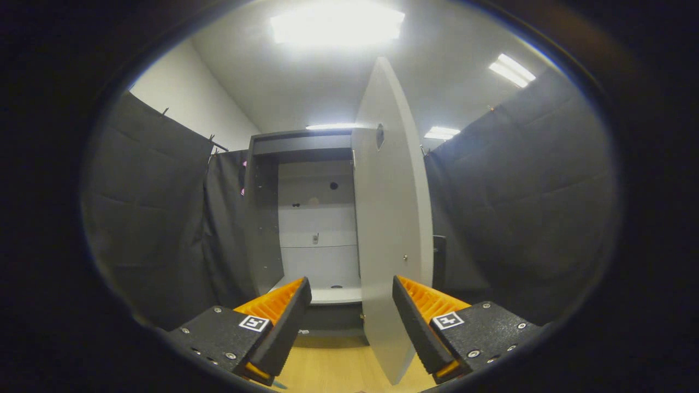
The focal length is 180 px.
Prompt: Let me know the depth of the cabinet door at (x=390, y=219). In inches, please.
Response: 9.5 in

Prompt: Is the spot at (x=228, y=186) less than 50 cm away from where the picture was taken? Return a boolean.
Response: false

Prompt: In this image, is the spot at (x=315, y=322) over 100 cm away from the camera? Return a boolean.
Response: false

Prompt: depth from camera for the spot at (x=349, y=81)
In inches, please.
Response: 68.1 in

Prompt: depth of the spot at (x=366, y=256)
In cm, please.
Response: 42.9 cm

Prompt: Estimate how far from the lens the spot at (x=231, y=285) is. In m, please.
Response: 0.844 m

